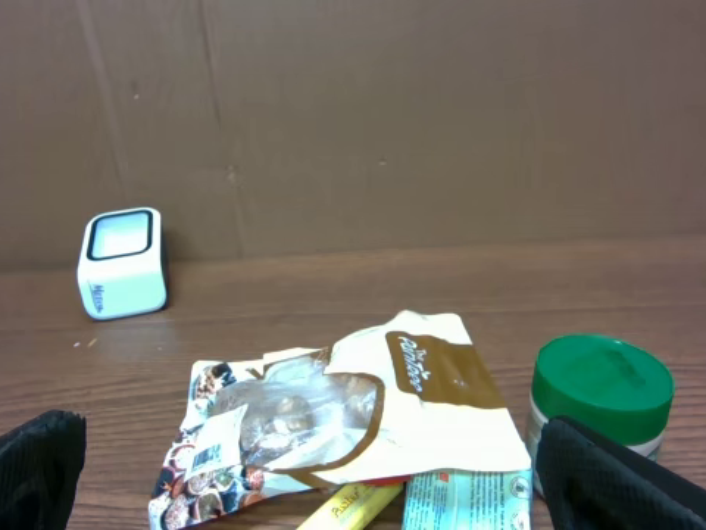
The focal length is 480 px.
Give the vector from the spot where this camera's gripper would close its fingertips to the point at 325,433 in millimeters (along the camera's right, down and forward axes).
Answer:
(-8, 66, 191)

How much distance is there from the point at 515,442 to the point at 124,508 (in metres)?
0.243

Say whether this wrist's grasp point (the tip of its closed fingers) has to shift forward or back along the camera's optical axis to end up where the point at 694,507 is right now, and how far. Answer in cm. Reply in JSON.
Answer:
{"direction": "back", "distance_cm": 3.1}

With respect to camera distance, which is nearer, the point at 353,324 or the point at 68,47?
the point at 353,324

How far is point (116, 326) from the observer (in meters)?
0.499

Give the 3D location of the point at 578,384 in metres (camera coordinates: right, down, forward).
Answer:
(0.117, 0.063, 0.259)

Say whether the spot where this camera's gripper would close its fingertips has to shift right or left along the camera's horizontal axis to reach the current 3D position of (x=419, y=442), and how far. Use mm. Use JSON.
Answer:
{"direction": "right", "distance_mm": 44}

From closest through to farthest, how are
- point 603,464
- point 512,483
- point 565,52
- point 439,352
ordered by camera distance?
point 603,464
point 512,483
point 439,352
point 565,52

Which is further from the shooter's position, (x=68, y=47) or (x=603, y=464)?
(x=68, y=47)

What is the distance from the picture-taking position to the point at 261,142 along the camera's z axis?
1.900ft

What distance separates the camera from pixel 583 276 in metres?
0.535

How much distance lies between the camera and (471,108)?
1.833 ft

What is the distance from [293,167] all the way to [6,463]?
1.784ft

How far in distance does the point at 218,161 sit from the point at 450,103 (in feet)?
0.946

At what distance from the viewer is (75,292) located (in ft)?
1.895

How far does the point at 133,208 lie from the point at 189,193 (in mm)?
83

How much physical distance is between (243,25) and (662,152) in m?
0.501

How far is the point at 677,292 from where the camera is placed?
49.1 cm

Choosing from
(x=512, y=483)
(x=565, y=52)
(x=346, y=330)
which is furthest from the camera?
(x=565, y=52)

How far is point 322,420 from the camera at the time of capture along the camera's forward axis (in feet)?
0.960

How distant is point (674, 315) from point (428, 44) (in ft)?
1.189

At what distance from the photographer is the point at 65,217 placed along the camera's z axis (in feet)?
2.057

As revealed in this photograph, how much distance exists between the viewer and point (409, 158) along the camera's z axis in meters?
0.583

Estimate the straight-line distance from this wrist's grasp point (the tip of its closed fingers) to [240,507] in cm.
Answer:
20.9

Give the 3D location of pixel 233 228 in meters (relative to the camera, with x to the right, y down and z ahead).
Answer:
(-0.161, -0.048, 0.628)

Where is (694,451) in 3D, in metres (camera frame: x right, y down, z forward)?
(0.214, 0.117, 0.317)
